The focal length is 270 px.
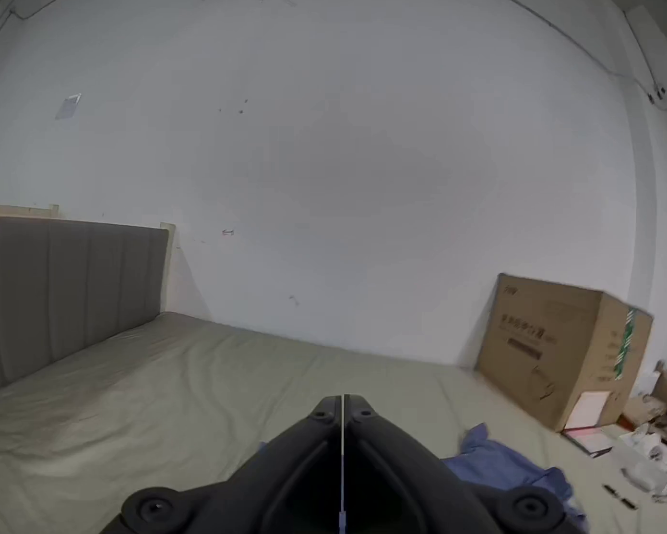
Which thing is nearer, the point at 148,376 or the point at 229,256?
the point at 148,376

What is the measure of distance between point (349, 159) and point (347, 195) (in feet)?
0.516

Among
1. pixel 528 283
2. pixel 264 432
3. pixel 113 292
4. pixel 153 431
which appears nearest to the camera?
pixel 153 431

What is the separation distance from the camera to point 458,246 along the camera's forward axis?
115.2 centimetres

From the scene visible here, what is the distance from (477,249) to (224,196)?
1.157 metres

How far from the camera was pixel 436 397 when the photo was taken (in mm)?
799

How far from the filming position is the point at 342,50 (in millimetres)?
1074

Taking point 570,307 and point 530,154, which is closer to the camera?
point 570,307

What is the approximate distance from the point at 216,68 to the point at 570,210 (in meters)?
2.031

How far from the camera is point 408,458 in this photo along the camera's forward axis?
61 millimetres

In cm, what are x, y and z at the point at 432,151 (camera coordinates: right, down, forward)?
(44.0, -53.1, 112.0)

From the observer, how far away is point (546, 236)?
116.8cm

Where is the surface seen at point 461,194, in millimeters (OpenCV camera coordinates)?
(583, -341, 1137)

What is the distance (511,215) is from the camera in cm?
115.3

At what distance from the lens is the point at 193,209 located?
1084 millimetres

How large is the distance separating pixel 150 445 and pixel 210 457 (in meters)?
0.115

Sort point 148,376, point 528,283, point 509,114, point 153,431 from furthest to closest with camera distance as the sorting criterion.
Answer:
point 509,114 > point 528,283 > point 148,376 > point 153,431

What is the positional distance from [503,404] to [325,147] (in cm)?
124.5

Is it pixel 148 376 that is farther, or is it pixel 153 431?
pixel 148 376

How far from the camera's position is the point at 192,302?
110.8cm

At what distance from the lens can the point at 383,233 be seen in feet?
3.712

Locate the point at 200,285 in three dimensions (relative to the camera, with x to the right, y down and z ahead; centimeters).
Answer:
(-58.3, 7.4, 110.6)

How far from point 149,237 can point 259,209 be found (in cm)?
46.1
